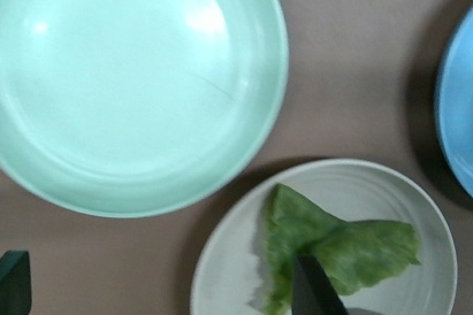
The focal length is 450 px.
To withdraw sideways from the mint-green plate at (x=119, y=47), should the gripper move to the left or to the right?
Right
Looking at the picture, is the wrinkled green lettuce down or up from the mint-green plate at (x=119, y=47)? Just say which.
Down
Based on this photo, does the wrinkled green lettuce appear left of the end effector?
No
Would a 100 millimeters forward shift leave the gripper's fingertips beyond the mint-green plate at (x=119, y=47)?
No
